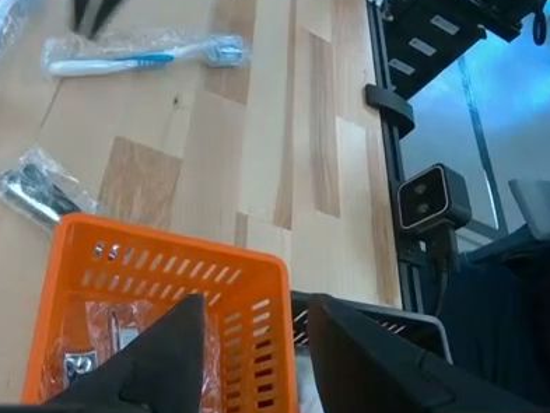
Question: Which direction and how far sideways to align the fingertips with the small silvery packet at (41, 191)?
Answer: left 11.3 centimetres

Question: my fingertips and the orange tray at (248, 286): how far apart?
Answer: about 13.4 centimetres

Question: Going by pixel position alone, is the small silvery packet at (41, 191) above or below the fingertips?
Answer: above

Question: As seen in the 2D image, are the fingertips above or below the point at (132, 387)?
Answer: above

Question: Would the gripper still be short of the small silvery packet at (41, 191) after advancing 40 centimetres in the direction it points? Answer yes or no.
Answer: no

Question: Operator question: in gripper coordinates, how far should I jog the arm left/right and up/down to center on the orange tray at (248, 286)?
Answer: right 0.3 centimetres, down 5.3 centimetres

